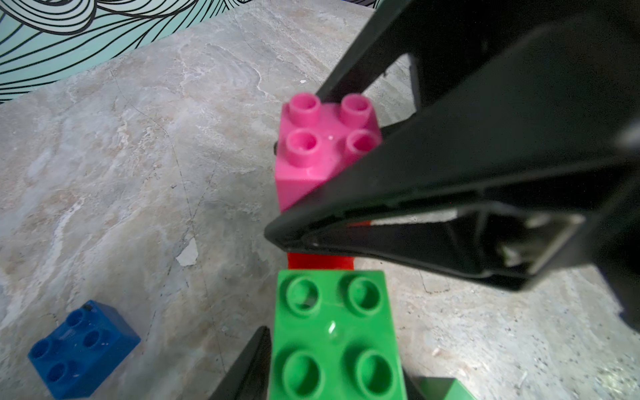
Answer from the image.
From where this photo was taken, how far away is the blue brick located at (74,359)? 4.4 inches
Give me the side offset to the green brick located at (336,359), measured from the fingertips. right 0.2 inches
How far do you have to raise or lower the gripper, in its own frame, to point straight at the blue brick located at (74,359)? down 1.1 inches
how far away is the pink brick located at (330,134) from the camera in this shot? 2.6 inches
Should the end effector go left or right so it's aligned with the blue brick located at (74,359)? left
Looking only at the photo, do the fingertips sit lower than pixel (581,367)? no
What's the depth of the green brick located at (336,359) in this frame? 2.1 inches
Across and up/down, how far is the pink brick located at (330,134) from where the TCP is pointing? right 0.2 inches and up 3.0 inches
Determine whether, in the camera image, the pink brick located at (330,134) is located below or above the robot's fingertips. above
